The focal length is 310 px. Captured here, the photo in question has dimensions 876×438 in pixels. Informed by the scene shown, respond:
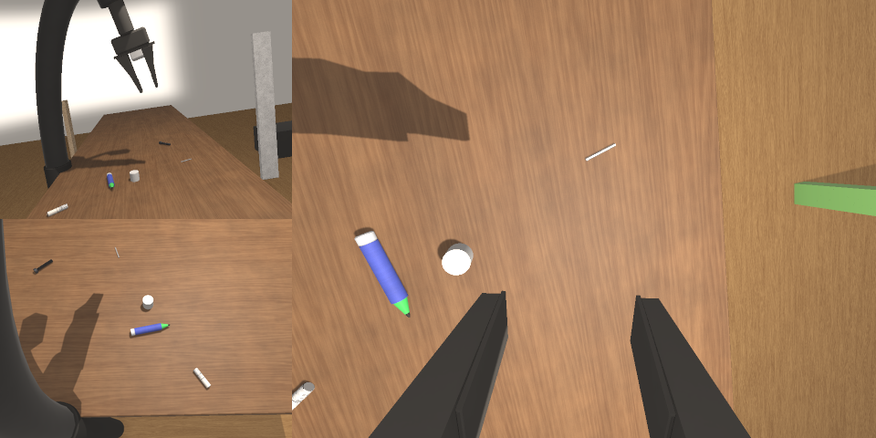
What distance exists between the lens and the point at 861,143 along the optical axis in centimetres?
142.8

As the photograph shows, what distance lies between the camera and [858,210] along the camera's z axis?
3.738 ft

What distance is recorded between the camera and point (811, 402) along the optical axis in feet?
5.43

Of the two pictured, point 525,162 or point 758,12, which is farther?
point 758,12

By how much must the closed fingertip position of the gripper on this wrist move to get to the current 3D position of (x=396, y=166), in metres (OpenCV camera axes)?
(-0.168, -0.078, 0.192)

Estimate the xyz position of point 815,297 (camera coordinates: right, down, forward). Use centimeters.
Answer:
(113.0, 38.4, 153.1)

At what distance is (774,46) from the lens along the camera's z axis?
49.02 inches

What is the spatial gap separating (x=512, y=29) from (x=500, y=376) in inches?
13.96

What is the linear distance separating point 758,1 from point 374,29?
1422mm

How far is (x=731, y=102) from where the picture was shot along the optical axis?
124.5 cm

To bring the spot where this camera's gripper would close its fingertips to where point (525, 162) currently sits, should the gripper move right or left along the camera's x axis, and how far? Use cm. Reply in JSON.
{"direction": "left", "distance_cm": 5.4}

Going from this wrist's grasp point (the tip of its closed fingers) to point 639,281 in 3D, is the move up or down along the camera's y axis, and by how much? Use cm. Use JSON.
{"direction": "down", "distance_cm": 4.3}

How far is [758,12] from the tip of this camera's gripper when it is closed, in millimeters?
1535

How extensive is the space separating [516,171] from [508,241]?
0.07 metres

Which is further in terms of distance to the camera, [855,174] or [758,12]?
[855,174]

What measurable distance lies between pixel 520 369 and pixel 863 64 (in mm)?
1823

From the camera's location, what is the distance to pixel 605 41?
0.31 meters

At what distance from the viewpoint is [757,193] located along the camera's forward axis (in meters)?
1.35

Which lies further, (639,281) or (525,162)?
(639,281)

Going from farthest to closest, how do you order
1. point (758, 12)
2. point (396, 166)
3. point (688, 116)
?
point (758, 12), point (688, 116), point (396, 166)

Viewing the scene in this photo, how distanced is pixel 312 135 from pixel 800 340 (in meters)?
1.96

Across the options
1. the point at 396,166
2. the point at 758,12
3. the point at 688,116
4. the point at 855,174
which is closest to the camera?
the point at 396,166

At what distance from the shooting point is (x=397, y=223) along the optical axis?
29.7cm

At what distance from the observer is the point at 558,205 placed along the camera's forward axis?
0.33m

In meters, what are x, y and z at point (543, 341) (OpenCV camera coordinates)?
(-0.045, 0.138, 0.352)

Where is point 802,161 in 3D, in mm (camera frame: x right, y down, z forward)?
(954, -249, 1372)

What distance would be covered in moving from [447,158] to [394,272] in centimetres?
11.9
